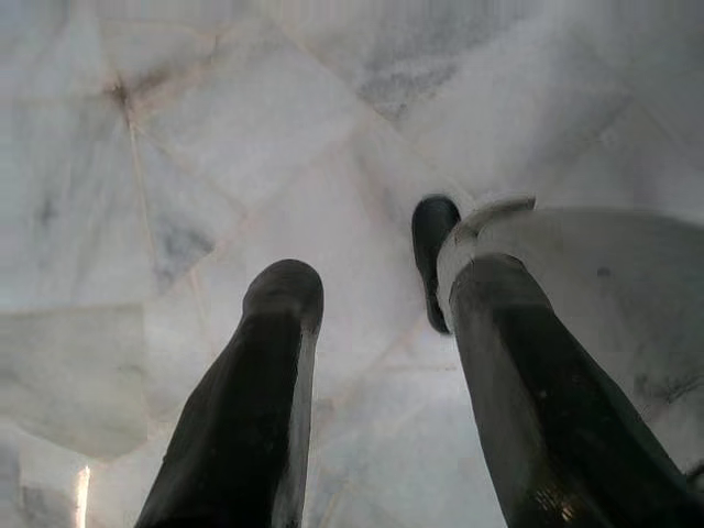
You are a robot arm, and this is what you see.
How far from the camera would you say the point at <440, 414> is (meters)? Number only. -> 0.624
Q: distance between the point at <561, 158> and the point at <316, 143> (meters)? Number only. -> 0.321
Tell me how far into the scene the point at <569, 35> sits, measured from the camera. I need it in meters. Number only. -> 0.551
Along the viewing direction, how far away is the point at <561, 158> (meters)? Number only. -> 0.570
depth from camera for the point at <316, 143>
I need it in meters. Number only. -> 0.595
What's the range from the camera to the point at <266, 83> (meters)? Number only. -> 0.590
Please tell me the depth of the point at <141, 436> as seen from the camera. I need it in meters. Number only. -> 0.669
